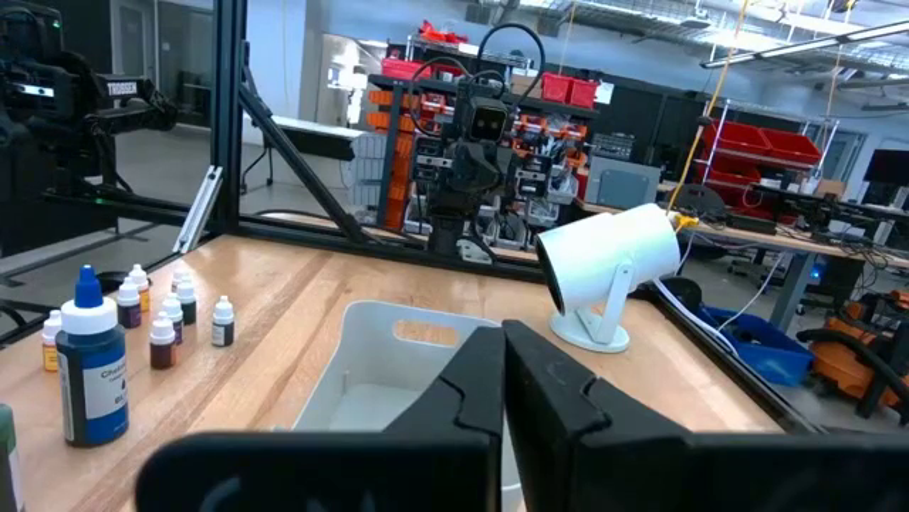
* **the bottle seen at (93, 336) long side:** 12 cm
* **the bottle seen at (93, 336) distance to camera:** 28 cm
